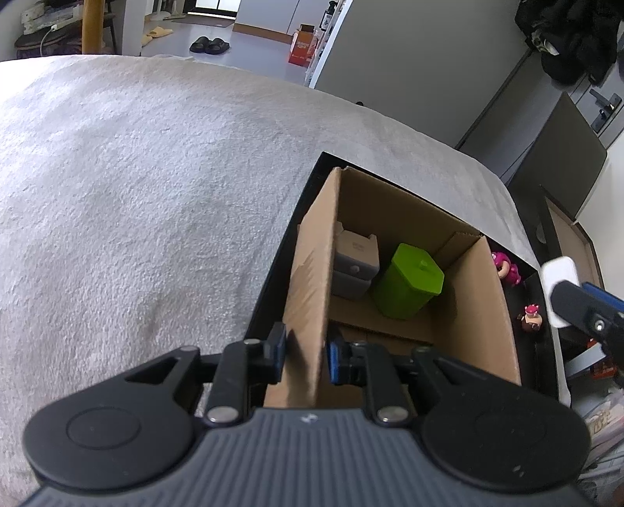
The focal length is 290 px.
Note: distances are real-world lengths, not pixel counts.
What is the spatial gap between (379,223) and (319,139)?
22.9 centimetres

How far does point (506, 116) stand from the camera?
107.1cm

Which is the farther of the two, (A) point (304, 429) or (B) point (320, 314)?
(B) point (320, 314)

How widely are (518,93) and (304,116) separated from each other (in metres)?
1.330

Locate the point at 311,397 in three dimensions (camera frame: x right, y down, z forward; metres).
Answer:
(0.001, 0.051, 0.099)

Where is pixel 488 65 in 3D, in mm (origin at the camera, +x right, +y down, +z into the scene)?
(908, -979, 998)

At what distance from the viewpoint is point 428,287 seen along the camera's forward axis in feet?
0.703

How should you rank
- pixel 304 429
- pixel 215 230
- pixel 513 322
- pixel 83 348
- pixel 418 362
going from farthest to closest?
pixel 513 322, pixel 215 230, pixel 83 348, pixel 418 362, pixel 304 429

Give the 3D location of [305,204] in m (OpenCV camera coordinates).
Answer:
(-0.002, -0.052, 0.270)

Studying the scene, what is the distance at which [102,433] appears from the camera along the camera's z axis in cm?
4.3

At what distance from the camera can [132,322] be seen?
175 mm

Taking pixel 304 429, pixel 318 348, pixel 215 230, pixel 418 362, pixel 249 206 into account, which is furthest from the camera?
pixel 249 206

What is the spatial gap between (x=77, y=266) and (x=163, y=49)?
1.938 m

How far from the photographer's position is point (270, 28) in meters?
1.837

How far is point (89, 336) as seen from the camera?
0.513 ft

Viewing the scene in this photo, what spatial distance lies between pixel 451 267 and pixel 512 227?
33.7 centimetres

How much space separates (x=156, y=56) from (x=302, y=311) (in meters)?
1.895

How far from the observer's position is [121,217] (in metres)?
0.218

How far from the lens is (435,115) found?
1319 mm

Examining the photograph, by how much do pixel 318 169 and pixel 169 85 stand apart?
0.305 m

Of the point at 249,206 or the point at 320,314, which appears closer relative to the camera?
the point at 320,314

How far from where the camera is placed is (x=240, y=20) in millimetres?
1767

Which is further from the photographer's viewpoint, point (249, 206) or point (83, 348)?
point (249, 206)
